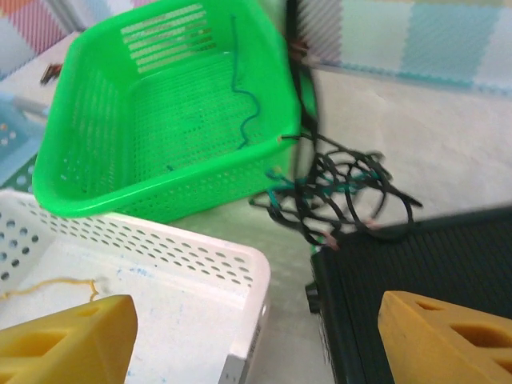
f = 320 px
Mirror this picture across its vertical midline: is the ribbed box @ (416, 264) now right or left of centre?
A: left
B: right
A: left
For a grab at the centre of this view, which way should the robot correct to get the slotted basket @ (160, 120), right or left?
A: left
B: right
A: left
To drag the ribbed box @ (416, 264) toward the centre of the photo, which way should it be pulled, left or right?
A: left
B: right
A: left
